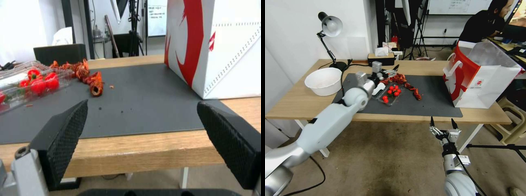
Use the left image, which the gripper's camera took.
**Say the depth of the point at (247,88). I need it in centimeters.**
22

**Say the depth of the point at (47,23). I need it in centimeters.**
76

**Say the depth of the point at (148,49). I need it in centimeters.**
274

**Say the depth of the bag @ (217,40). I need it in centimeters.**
20

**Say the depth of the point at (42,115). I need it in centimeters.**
25

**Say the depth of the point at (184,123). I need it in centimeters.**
19

